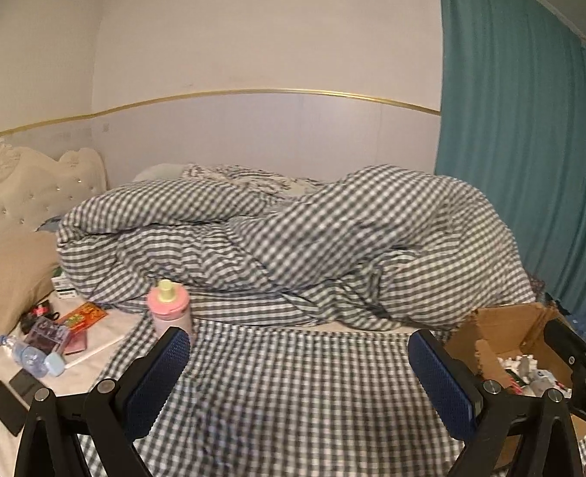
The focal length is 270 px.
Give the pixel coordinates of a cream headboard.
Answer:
[15, 192]

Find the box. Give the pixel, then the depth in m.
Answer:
[507, 326], 0.402 m

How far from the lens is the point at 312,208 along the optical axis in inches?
19.42

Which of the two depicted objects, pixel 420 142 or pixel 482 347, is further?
pixel 420 142

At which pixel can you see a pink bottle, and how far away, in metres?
[169,311], 0.425 metres

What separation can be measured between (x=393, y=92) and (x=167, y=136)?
47.38 inches

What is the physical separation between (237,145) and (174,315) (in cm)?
105.5

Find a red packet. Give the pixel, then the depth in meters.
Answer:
(83, 316), 0.519 meters

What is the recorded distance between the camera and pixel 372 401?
39.2cm

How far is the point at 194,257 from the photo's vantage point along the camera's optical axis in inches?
21.28

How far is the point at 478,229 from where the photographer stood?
53.9cm

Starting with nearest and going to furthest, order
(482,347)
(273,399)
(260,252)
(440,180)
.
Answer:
(482,347)
(273,399)
(260,252)
(440,180)

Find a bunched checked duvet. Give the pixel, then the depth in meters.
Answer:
(308, 244), 0.500 meters

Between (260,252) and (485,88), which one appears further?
(485,88)

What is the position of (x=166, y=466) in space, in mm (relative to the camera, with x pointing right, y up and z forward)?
(-191, -332, 251)

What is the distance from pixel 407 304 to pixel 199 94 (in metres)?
1.334

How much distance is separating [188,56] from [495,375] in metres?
1.670

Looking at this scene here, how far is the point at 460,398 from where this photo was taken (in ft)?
0.204

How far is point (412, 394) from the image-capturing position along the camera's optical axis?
392 millimetres

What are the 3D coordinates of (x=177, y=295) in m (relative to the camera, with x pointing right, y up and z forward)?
(-0.216, -0.103, 0.458)

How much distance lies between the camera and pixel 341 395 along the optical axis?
407mm

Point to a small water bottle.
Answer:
[28, 355]

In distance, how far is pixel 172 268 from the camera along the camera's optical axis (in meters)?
0.549
